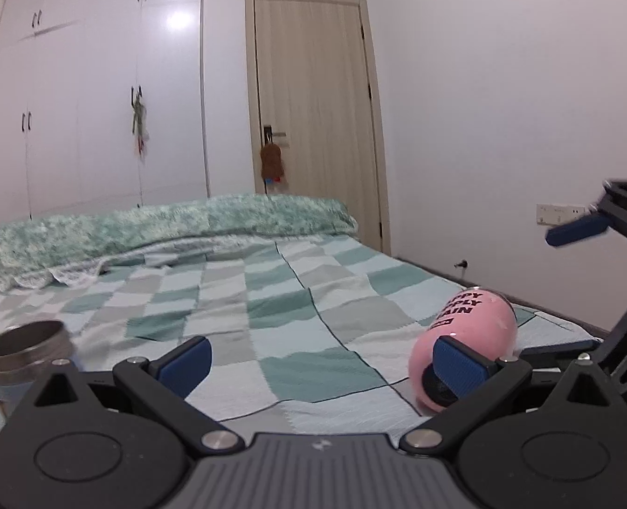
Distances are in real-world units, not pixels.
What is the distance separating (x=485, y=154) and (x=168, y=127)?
6.185ft

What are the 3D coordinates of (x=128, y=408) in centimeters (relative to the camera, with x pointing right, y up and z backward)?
(-5.4, -4.5, -8.4)

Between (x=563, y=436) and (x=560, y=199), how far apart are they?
5.015 ft

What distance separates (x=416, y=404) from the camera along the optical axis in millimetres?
264

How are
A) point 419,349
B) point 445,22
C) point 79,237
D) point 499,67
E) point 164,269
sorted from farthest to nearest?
point 445,22, point 499,67, point 79,237, point 164,269, point 419,349

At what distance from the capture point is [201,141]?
208.3 cm

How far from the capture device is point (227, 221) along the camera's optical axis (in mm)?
1037

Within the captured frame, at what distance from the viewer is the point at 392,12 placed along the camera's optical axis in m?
2.007

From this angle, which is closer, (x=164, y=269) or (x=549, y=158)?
(x=164, y=269)

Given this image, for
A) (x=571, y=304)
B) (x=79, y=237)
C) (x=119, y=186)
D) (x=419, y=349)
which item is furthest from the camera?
(x=119, y=186)

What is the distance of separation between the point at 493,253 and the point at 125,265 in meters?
1.639

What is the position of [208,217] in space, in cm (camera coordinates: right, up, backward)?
(-32.3, 11.2, -103.3)

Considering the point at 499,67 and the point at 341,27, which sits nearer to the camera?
the point at 499,67

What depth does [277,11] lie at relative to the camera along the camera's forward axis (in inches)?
80.81

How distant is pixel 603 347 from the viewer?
12.5cm

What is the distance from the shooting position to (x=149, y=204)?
2051 mm

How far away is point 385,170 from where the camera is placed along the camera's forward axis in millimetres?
2483

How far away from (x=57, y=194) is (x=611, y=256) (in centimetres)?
301.0

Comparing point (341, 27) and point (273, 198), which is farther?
point (341, 27)

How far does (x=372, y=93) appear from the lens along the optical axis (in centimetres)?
235.8

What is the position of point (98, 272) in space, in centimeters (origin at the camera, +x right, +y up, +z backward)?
(-60.3, -5.2, -84.6)

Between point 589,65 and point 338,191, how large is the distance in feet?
5.870

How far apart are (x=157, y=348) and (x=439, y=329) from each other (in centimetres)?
34.7
